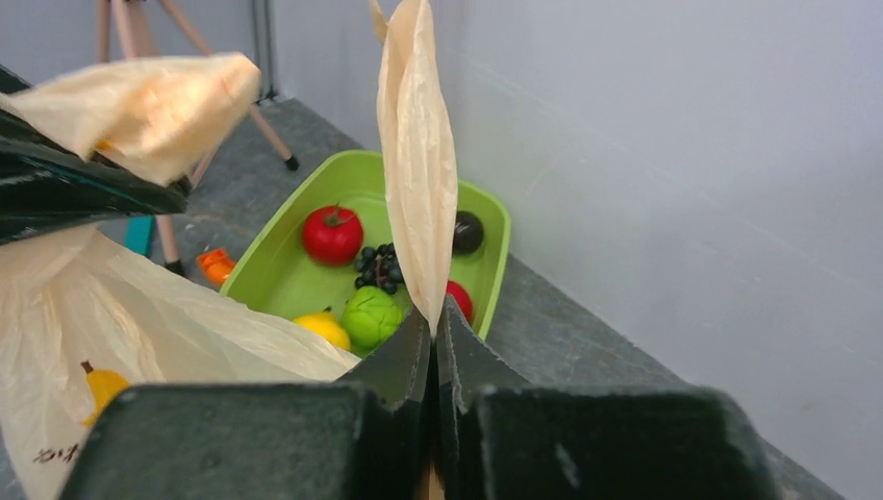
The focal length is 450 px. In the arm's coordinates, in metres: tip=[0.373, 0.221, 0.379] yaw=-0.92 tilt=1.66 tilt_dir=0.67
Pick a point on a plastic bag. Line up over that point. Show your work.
Plastic bag: at (412, 109)
Where the gripper would land: below the image
Error right in the image ≈ -0.018 m
Error up in the image ≈ 0.019 m
Image right, in the arm's axes = (cos(yaw), sin(yaw)) = (cos(-0.92), sin(-0.92)) = (0.606, -0.796)
Image up, in the arm's axes = (-sin(yaw), cos(yaw)) = (0.796, 0.606)
Move = error right * image right + error up * image up = -0.018 * (0.606, -0.796) + 0.019 * (0.796, 0.606) = (0.004, 0.026) m
Target = tip + move = (0.373, 0.221) + (0.004, 0.026) = (0.377, 0.247) m
Length of the move = sqrt(0.004^2 + 0.026^2) = 0.026 m
Lined up before moving (within 0.02 m)? 0.026 >= 0.02, so no
